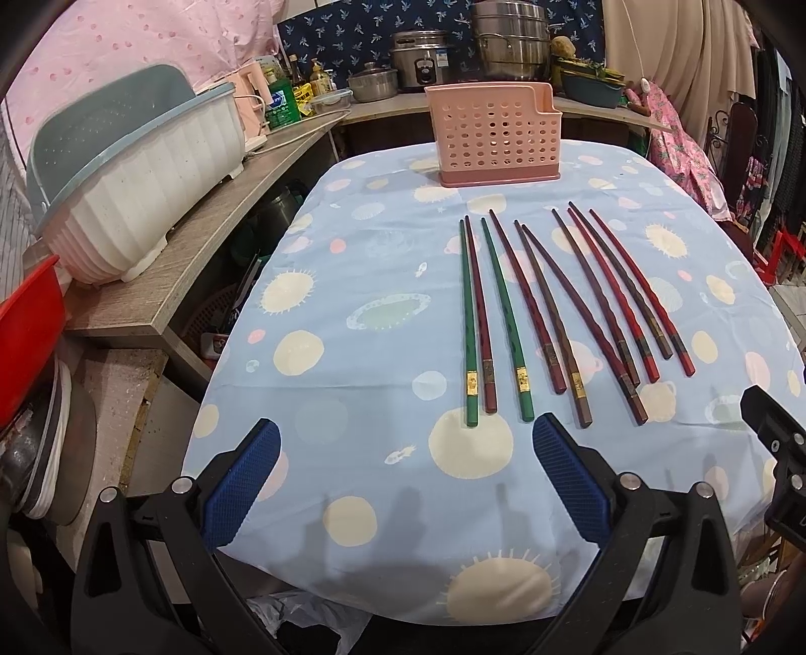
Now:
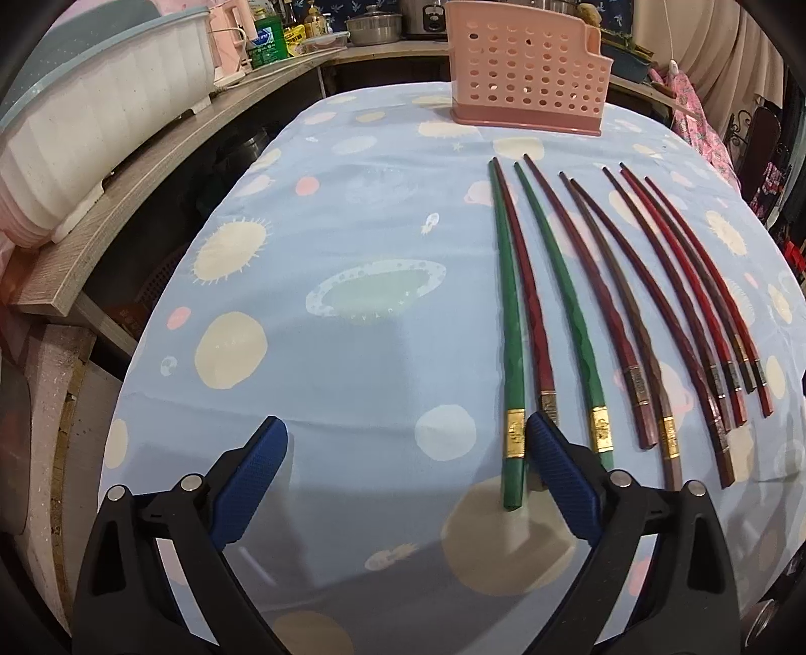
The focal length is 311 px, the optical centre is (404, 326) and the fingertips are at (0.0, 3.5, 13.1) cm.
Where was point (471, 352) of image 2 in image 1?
[445, 342]
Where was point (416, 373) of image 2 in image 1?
[413, 355]
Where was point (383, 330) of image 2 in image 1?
[394, 334]
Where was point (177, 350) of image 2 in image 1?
[258, 355]
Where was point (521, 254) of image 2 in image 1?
[477, 284]
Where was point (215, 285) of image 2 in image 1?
[280, 315]
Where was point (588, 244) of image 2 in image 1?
[526, 271]
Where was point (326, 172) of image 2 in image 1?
[349, 234]
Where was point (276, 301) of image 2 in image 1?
[326, 322]
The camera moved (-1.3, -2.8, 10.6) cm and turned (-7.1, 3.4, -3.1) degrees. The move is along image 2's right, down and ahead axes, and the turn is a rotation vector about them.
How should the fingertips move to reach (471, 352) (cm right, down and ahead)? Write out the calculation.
Match in image 1: (445, 342)
Lens distortion: small
Without the rotation = (445, 342) rotated by (7.1, -3.4, 3.1) degrees = (426, 305)
Disparity in y = 305 - 352 = -47 px
Pixels from centre = 305 - 326 = -21 px
Depth = (focal length × move down - pixels from centre × move ahead) / disparity = (311 × (-2.8) - (-21) × 10.6) / (-47) = (-870.8 - (-222.6)) / (-47) = -648.2 / (-47) = 13.8 cm
Right of the camera = (x - centre x) × depth / focal length = (471 - 404) × 13.8 / 311 = 3.0 cm
Down from the camera = (y - centre y) × depth / focal length = (352 - 326) × 13.8 / 311 = 1.2 cm
From the fingertips = (right, down, depth) - fingertips = (3.0, 1.2, 13.8) - (0.0, 3.5, 13.1) = (3.0, -2.3, 0.7) cm
If I closed now, would that point be between the fingertips? no
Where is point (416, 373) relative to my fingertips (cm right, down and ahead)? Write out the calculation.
Match in image 1: (413, 355)
Lens distortion: small
Without the rotation = (413, 355) rotated by (7.1, -3.4, 3.1) degrees = (394, 316)
Disparity in y = 316 - 373 = -57 px
Pixels from centre = 316 - 326 = -10 px
Depth = (focal length × move down - pixels from centre × move ahead) / disparity = (311 × (-2.8) - (-10) × 10.6) / (-57) = (-870.8 - (-106)) / (-57) = -764.8 / (-57) = 13.4 cm
Right of the camera = (x - centre x) × depth / focal length = (416 - 404) × 13.4 / 311 = 0.5 cm
Down from the camera = (y - centre y) × depth / focal length = (373 - 326) × 13.4 / 311 = 2.0 cm
From the fingertips = (right, down, depth) - fingertips = (0.5, 2.0, 13.4) - (0.0, 3.5, 13.1) = (0.5, -1.5, 0.3) cm
If I closed now, would that point be between the fingertips? maybe
